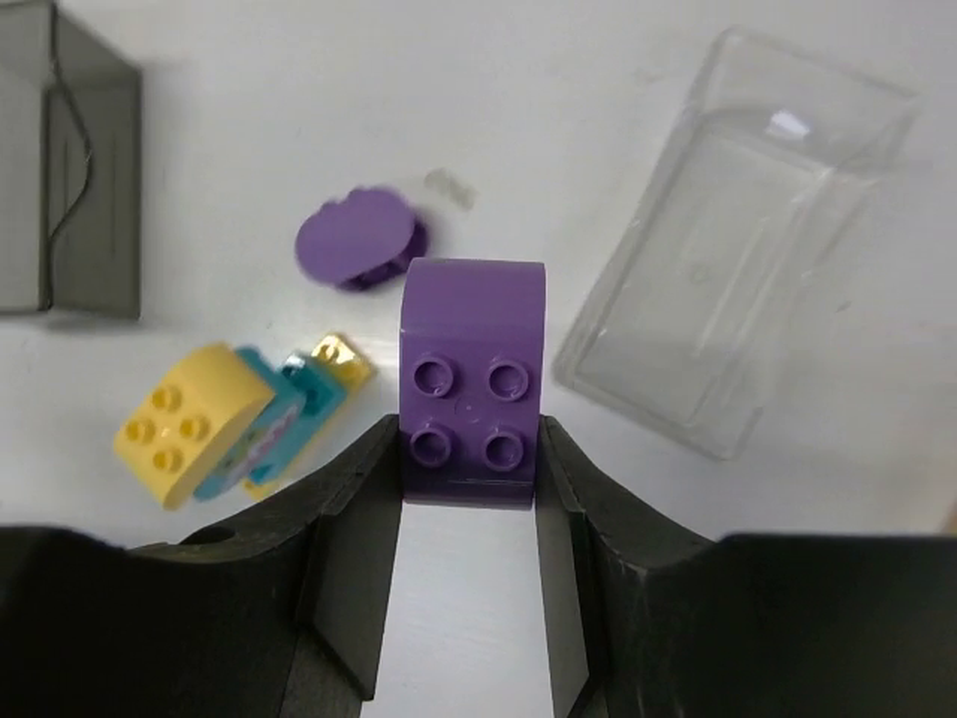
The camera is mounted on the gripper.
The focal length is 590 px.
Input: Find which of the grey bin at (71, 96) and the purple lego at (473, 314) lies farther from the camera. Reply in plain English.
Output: The grey bin is deeper.
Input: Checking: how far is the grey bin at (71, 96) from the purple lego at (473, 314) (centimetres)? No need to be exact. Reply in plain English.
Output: Roughly 37 cm in a straight line.
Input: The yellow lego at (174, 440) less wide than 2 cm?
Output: no
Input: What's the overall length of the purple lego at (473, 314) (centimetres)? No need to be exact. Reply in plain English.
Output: I make the purple lego at (473, 314) about 6 cm.
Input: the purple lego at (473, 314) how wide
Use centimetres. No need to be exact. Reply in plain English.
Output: Around 3 cm, I'd say.
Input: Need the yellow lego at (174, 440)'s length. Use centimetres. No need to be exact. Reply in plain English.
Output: I'd guess 6 cm.
